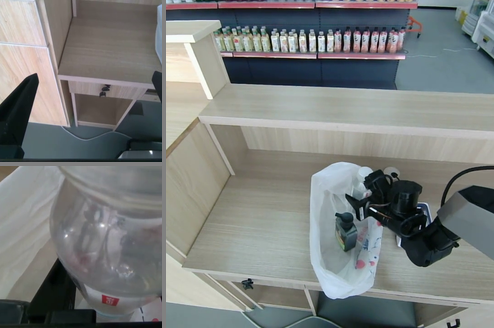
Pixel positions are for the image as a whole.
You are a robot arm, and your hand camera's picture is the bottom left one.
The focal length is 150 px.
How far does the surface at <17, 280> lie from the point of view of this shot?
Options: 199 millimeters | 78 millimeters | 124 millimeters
199 millimeters
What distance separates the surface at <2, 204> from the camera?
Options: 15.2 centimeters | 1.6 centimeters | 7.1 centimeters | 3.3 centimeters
15.2 centimeters
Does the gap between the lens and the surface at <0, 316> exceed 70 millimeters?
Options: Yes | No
Yes
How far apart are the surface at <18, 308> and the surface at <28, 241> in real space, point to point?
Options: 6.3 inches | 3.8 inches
3.8 inches
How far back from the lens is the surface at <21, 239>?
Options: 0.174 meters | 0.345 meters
0.174 meters
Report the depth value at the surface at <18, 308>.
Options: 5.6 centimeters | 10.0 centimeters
10.0 centimeters
